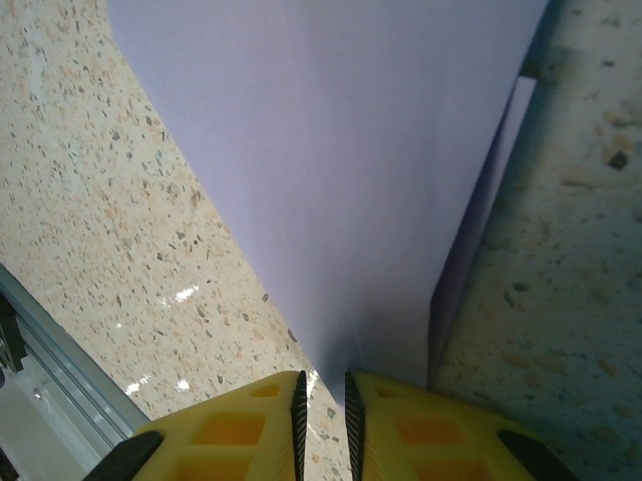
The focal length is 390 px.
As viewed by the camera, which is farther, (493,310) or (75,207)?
(75,207)

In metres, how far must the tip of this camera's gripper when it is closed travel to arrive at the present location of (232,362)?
0.04

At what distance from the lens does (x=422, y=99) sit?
0.198 ft

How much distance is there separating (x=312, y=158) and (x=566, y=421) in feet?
0.21

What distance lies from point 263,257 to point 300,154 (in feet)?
0.09

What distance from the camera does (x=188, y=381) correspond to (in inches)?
5.78

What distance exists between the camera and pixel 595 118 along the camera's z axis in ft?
0.16

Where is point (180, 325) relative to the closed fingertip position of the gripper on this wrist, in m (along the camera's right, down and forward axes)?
(-0.051, -0.007, 0.042)

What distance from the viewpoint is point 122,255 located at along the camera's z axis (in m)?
0.14

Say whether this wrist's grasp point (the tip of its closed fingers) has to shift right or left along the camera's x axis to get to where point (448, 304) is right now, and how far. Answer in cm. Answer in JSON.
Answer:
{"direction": "right", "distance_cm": 2.1}

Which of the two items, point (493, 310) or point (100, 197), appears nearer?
point (493, 310)

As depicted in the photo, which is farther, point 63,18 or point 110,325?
point 110,325

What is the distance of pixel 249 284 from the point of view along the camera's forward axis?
104 millimetres

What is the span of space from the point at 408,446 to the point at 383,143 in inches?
1.93

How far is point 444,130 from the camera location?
0.197 ft

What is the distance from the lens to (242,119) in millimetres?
85

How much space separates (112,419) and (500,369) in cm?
23.4

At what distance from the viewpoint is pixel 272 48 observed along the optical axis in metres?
0.07

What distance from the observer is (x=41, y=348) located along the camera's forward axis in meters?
0.28

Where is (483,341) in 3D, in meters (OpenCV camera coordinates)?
(0.028, 0.017, 0.069)

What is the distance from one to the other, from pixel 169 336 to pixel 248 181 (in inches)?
3.25

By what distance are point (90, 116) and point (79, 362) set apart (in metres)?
0.17

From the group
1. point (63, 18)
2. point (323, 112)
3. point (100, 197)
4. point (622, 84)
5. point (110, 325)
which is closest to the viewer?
point (622, 84)

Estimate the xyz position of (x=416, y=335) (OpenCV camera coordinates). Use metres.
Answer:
(0.018, 0.017, 0.076)

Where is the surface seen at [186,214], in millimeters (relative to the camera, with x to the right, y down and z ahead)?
(-39, -8, 111)

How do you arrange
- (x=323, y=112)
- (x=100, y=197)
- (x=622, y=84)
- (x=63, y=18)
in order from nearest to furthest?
(x=622, y=84), (x=323, y=112), (x=63, y=18), (x=100, y=197)

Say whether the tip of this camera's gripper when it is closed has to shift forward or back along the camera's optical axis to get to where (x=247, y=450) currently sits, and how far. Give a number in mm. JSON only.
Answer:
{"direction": "back", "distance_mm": 33}
